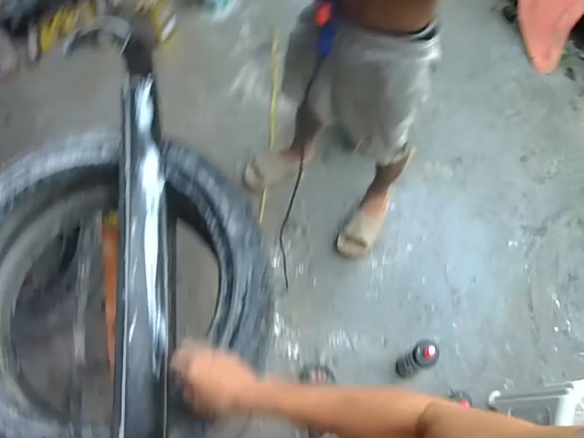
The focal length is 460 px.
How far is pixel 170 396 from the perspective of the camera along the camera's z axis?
61.9 centimetres

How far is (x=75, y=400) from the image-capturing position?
0.88m

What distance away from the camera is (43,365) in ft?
4.53

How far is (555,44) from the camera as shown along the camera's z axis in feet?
6.58

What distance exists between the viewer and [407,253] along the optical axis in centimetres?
166.0

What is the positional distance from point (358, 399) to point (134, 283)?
0.42 metres

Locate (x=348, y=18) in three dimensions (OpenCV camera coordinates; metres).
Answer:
(0.137, -0.435, 0.931)

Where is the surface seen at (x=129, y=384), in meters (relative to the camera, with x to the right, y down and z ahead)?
(-0.235, 0.249, 0.619)

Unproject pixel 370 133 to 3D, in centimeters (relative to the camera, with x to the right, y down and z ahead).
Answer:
(21.0, -22.1, 118.0)

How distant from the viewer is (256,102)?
200.6 centimetres

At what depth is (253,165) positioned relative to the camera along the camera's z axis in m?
1.77

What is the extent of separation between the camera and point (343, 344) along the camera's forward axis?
1493mm

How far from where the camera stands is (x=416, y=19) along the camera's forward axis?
916 mm
